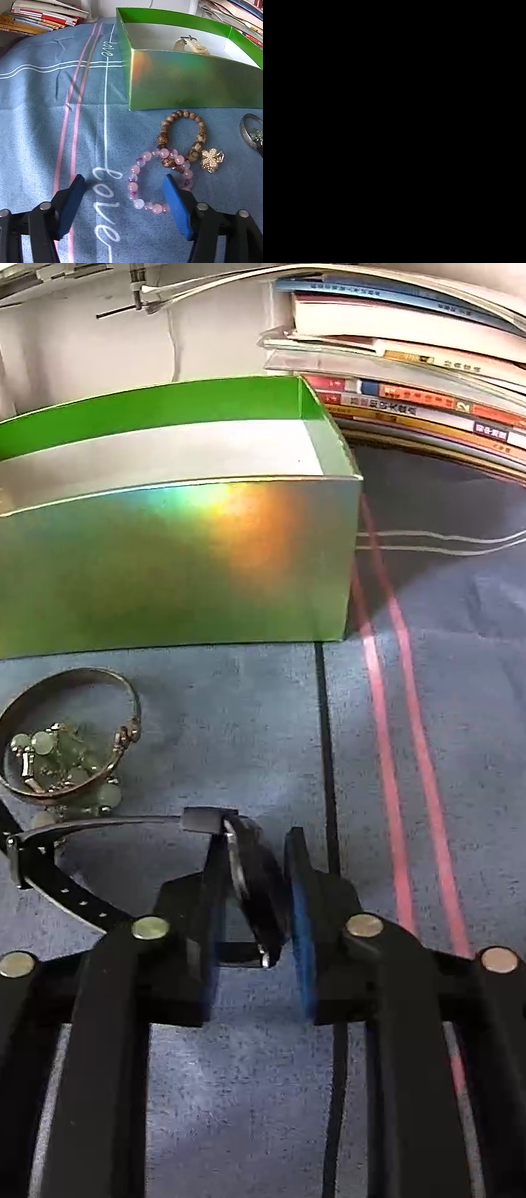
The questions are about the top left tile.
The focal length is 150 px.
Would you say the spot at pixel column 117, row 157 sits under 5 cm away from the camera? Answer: no
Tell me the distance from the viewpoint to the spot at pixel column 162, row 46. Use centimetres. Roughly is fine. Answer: 26 cm
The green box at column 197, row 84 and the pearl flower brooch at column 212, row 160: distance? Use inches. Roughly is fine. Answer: 3 in
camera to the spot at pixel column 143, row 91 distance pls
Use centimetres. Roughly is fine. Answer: 14 cm
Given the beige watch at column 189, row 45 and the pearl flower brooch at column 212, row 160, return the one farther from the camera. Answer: the beige watch
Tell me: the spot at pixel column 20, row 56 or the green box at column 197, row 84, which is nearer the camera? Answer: the green box at column 197, row 84
